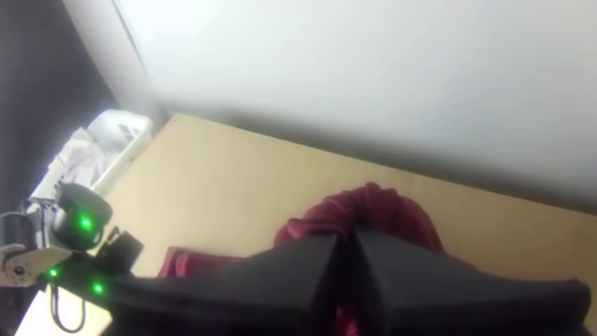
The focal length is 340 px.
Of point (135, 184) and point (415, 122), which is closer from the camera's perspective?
point (415, 122)

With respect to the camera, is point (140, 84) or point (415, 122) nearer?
point (415, 122)

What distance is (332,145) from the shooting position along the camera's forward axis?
800 millimetres

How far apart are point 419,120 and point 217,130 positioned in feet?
1.422

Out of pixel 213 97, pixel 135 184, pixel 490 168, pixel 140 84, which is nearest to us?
pixel 490 168

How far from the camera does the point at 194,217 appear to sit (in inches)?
23.44

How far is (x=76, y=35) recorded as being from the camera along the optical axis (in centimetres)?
126.6

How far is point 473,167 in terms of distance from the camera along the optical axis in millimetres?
604

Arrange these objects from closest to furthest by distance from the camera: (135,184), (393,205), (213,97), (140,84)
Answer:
(393,205)
(135,184)
(213,97)
(140,84)

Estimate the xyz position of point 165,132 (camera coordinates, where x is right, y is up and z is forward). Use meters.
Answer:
(-0.335, 0.083, 0.799)

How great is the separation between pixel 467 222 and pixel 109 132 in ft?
3.482

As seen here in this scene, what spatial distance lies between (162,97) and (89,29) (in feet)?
1.702

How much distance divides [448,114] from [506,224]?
0.729ft

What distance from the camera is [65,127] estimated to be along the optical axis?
137.0 centimetres

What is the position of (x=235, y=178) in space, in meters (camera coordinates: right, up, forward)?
(-0.119, -0.021, 0.633)

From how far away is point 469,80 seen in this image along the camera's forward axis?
47.4 centimetres

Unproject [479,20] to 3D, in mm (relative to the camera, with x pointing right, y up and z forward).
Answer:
(250, 208, 393)

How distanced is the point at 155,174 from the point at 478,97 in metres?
0.658

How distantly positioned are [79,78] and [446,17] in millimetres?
1617

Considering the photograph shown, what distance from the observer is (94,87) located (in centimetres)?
145.1

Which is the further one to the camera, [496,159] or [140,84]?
[140,84]

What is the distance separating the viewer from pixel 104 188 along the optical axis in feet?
2.323

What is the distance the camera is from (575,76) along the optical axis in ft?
1.158
